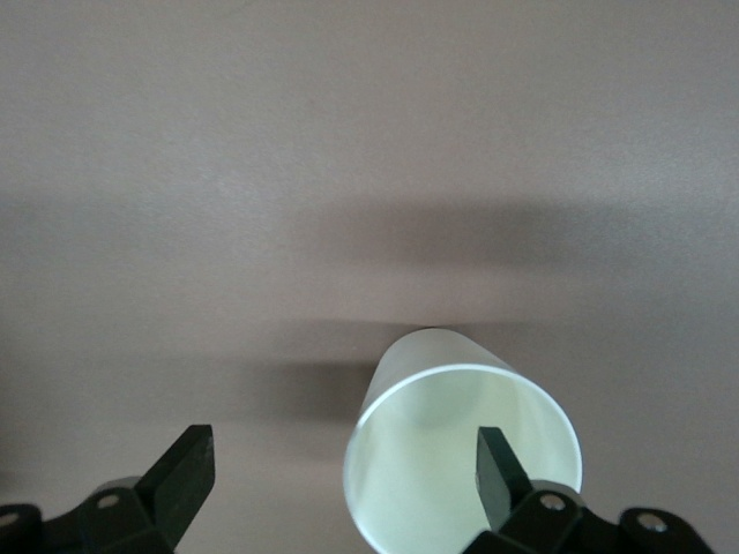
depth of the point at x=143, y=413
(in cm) 22.9 centimetres.
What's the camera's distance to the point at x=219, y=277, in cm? 21.7 centimetres.
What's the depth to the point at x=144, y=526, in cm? 9.1 centimetres.
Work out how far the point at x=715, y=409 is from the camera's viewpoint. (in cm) 22.5 centimetres.
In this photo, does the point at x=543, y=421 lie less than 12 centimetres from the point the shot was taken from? No.
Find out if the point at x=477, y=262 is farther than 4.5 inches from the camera Yes.
